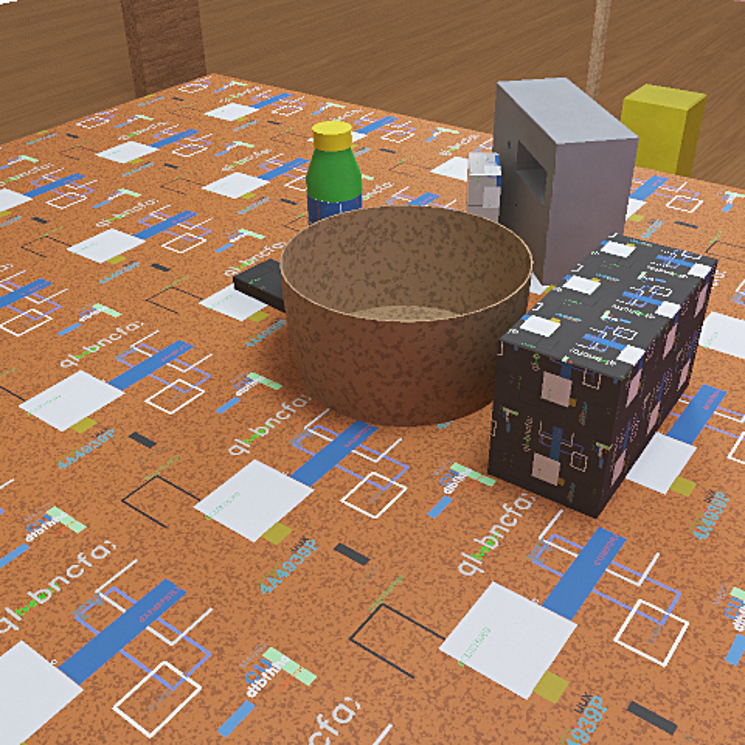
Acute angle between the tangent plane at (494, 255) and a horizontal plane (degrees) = 87
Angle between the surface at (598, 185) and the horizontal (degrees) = 90
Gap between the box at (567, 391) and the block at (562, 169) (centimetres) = 10
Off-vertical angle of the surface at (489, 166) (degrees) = 89
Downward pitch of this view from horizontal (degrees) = 35
